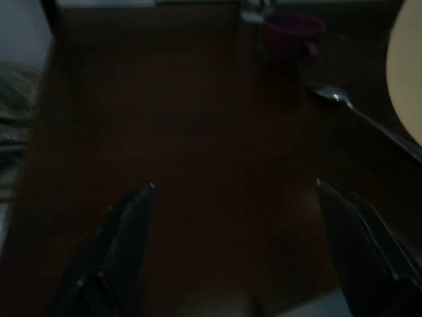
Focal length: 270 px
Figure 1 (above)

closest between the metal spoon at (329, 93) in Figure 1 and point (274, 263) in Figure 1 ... point (274, 263) in Figure 1
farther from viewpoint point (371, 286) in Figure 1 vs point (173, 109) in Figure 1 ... point (173, 109) in Figure 1
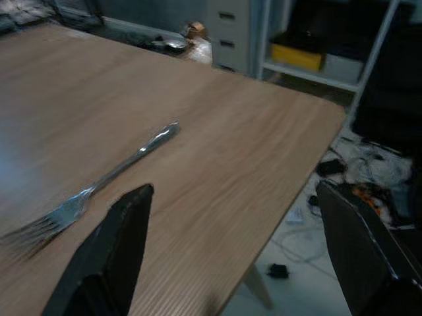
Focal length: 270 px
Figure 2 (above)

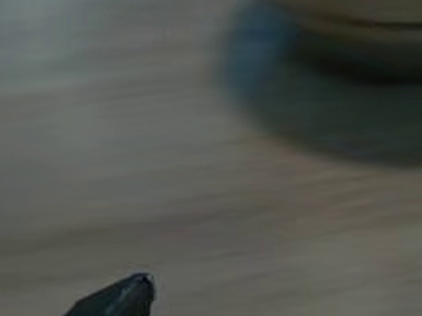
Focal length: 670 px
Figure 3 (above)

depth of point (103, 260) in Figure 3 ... 8.4 inches
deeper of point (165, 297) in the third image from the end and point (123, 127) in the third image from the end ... point (123, 127) in the third image from the end
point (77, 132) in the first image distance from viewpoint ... 10.8 inches
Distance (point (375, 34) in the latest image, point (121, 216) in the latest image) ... 4.2 inches
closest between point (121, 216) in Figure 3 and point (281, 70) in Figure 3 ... point (121, 216) in Figure 3
